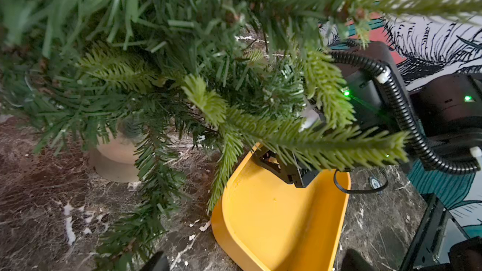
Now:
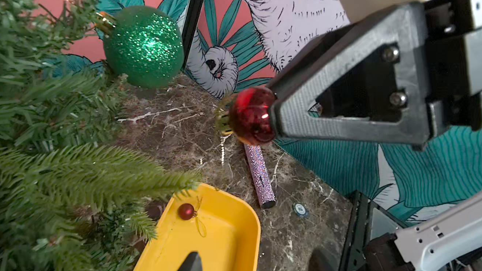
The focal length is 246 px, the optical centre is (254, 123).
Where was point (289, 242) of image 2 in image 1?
[361, 210]
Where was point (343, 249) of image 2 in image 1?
[412, 242]
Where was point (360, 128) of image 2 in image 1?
moved
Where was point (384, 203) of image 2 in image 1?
[463, 218]
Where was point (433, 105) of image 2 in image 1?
moved
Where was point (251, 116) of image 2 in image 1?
moved
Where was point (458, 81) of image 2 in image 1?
moved
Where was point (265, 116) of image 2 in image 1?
moved
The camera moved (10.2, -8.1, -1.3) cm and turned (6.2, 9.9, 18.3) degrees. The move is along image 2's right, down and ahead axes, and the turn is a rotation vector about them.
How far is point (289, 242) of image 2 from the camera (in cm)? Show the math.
Match in image 1: (361, 210)
Lens distortion: small, but non-square pixels can throw off triangulation
Estimated depth ≈ 51.8 cm
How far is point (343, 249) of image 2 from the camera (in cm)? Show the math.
Match in image 1: (412, 242)
Lens distortion: small, but non-square pixels can throw off triangulation
Estimated depth ≈ 56.4 cm
